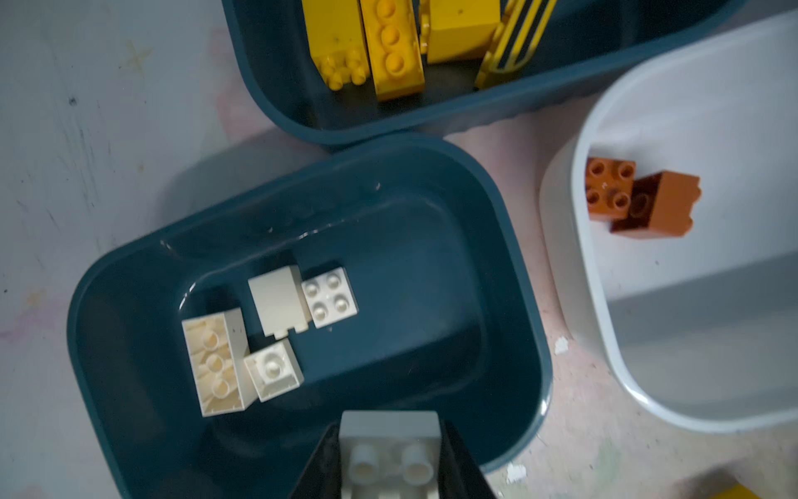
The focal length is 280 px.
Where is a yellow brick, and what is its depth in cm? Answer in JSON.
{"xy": [389, 19], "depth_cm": 17.5}
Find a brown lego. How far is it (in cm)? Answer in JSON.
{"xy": [608, 174], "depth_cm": 16.9}
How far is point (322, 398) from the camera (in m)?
0.213
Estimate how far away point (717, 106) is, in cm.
17.5
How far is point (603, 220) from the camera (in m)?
0.185
